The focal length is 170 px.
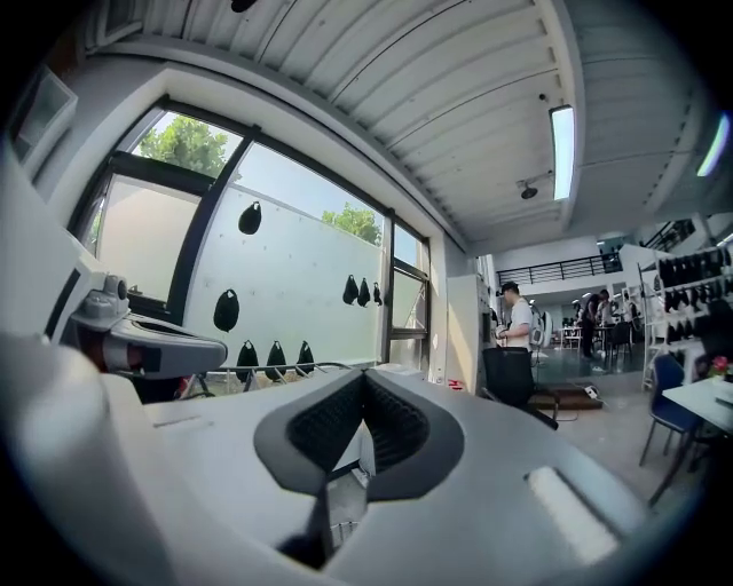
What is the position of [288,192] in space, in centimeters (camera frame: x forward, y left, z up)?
(124.6, 64.7, 76.7)

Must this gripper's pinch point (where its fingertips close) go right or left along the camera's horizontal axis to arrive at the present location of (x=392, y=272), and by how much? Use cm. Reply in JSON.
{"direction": "right", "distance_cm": 28.3}

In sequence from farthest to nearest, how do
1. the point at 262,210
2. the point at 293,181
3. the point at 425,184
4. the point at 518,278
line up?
the point at 518,278 > the point at 425,184 > the point at 293,181 > the point at 262,210

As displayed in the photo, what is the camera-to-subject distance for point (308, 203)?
1.374 meters

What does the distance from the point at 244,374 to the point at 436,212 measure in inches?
104.74

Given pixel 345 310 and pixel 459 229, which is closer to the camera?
pixel 345 310

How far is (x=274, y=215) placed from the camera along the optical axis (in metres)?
1.159

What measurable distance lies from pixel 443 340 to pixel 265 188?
253.3 centimetres

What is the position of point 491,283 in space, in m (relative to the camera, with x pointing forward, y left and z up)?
(5.886, -4.848, 0.122)

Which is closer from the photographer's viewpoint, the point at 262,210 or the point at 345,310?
the point at 262,210

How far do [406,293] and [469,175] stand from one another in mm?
1660

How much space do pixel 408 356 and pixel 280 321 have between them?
5.743 ft

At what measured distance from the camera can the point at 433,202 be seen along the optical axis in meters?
2.116

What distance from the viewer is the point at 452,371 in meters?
1.928

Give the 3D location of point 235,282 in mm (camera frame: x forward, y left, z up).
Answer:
(949, 840, 27)

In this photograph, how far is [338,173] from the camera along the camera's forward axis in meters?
1.549

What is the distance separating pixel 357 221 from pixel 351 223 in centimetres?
10.5

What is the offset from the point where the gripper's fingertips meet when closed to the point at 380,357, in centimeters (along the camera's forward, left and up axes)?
(155.8, -14.4, -66.5)

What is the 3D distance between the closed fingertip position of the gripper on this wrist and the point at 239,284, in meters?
1.183

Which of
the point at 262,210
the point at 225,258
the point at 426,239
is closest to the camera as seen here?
the point at 225,258

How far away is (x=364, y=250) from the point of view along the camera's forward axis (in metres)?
1.765

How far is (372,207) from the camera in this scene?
6.285ft

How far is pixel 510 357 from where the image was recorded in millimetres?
1202

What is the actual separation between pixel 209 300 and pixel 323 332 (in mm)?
841

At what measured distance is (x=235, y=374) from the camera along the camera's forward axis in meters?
0.856

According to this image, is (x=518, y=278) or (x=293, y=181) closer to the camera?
(x=293, y=181)

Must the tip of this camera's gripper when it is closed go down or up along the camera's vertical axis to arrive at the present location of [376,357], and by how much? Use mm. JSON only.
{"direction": "down", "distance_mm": 677}
